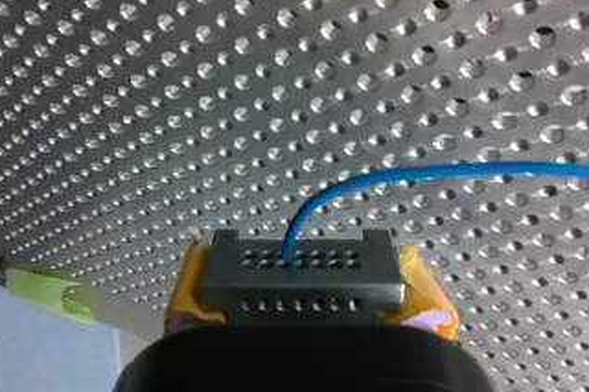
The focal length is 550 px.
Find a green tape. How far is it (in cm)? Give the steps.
Pixel: (52, 291)
Endpoints: (7, 275), (91, 306)
Size in pixels = sqrt((91 - 7)^2 + (306 - 275)^2) = 90 px
True size: about 8.2 cm
Distance = focal length * true size / size in pixels = 550 * 8.2 / 90 = 50.1 cm
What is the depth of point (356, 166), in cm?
28.3
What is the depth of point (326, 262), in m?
0.117
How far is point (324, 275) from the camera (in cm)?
11.4
